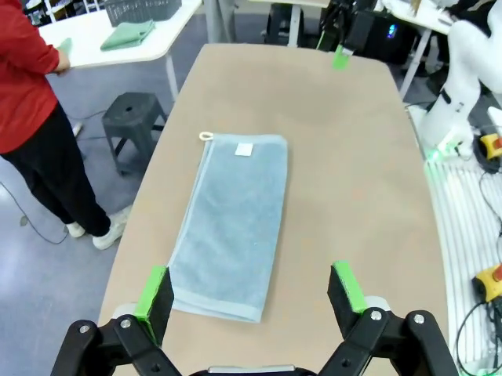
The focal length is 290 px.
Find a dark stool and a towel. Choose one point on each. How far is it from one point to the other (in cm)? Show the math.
Dark stool: at (133, 117), depth ≈ 130.1 cm
Towel: at (231, 224), depth ≈ 49.2 cm
Offset across the image ≈ 69.2 cm
Depth offset = 130.1 - 49.2 = 80.9 cm
Total distance = sqrt(offset across the image^2 + depth offset^2) = sqrt(69.2^2 + 80.9^2) = 106.5 cm
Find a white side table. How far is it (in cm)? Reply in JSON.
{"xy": [101, 39], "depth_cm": 93.2}
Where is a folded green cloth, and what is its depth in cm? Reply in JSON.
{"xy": [130, 33], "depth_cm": 84.6}
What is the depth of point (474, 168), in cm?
74.2
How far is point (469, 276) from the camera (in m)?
0.559
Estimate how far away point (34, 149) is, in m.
0.743
